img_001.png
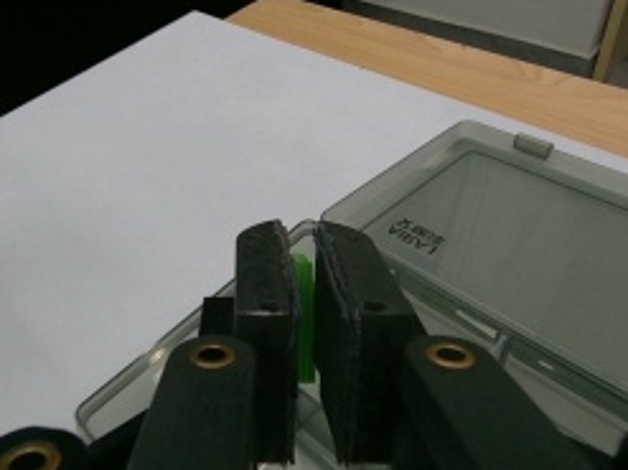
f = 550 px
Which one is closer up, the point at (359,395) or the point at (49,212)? The closer one is the point at (359,395).
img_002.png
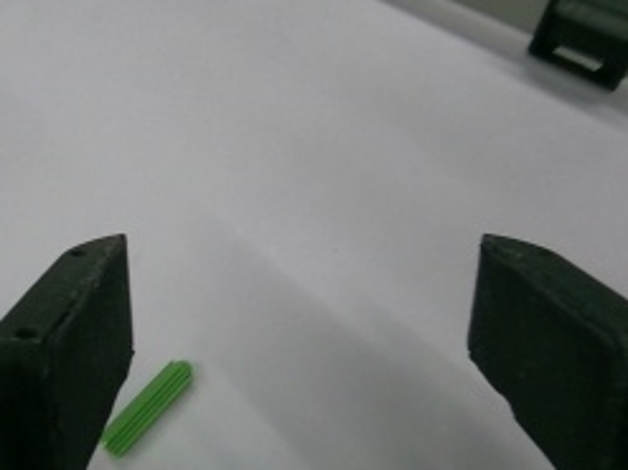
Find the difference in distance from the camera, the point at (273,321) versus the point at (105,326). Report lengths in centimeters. The point at (273,321) sits 5.6 cm further back.
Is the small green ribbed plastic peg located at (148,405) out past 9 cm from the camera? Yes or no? Yes.
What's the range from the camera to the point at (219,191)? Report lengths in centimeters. The depth is 15.4 cm.
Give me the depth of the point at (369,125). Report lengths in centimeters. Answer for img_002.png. Close to 16.5 cm.
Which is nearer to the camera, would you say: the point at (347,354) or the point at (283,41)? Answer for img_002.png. the point at (347,354)
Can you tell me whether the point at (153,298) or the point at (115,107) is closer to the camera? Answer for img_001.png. the point at (153,298)
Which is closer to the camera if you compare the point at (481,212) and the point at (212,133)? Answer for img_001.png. It's the point at (481,212).
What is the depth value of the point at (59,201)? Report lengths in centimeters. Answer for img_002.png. I'd say 15.3 cm.
